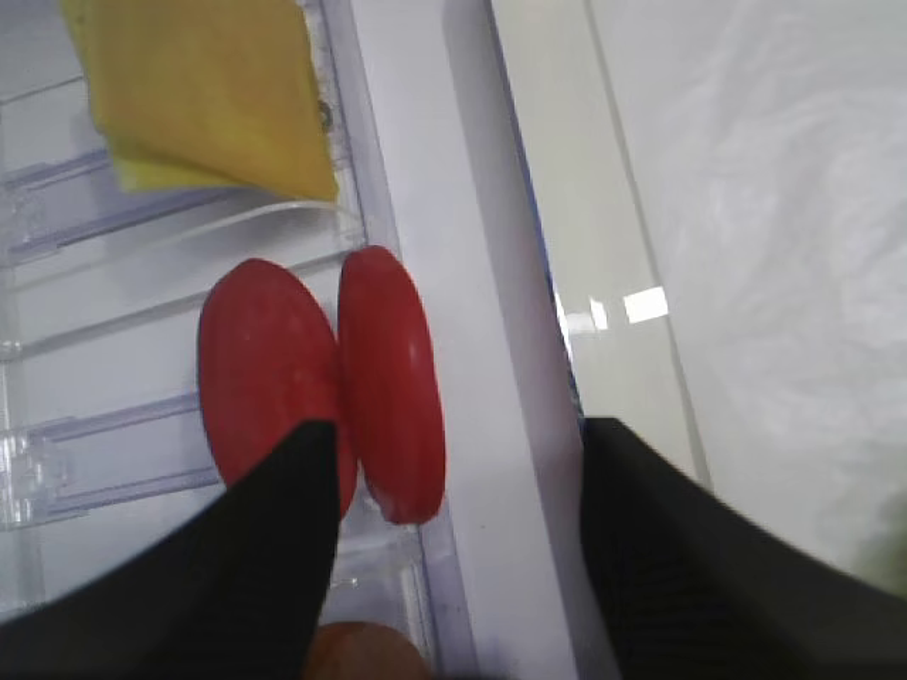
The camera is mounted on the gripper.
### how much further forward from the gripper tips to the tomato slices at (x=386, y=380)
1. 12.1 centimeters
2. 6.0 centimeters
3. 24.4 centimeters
2. 6.0 centimeters

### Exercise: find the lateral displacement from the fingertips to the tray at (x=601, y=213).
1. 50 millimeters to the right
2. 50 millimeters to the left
1. 50 millimeters to the right

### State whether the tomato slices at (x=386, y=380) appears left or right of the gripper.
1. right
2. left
2. left

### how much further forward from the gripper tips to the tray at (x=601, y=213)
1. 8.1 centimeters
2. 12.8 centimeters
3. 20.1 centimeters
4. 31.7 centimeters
2. 12.8 centimeters

